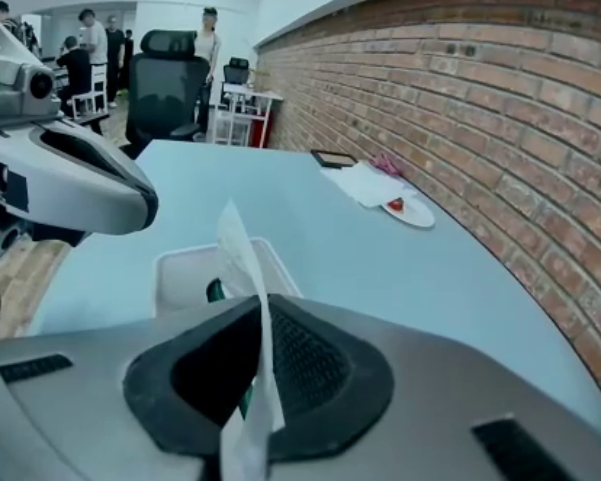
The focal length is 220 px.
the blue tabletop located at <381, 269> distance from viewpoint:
34.6cm
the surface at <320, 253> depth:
33.7cm
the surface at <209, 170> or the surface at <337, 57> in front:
the surface at <209, 170>
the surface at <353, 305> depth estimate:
28.0cm
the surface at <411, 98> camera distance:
63.0cm
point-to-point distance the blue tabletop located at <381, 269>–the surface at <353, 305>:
9.5cm
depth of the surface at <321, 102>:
121.6cm
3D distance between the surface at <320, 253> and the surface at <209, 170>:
29.7cm
